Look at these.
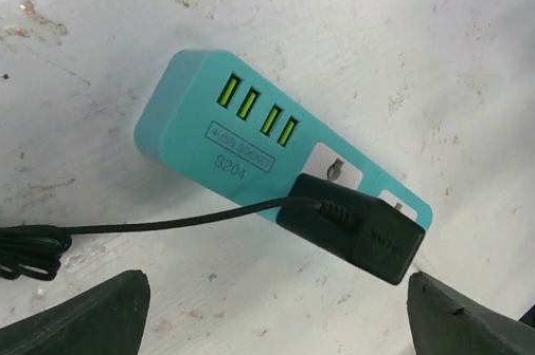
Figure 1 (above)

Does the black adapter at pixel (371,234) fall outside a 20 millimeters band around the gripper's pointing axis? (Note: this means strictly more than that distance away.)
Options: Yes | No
Yes
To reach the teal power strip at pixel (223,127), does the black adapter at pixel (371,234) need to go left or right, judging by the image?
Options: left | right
left
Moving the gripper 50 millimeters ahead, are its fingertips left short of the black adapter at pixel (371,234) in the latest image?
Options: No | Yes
No
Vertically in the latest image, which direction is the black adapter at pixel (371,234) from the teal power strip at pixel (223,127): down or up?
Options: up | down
down
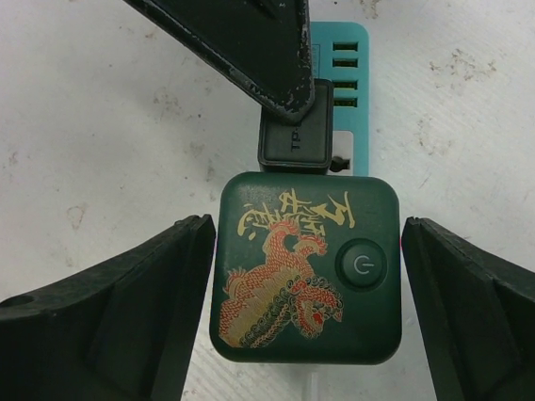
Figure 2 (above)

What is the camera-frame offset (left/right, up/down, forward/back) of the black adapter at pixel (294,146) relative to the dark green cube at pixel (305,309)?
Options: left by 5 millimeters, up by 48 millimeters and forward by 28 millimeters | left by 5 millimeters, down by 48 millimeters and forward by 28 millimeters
left by 5 millimeters, up by 48 millimeters and forward by 28 millimeters
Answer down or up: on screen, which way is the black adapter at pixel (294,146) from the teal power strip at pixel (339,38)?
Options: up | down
down
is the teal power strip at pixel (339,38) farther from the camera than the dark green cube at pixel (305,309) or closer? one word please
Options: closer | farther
farther
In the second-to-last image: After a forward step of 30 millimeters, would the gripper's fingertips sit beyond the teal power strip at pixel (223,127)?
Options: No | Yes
No
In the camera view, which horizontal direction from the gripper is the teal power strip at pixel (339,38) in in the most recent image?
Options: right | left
right
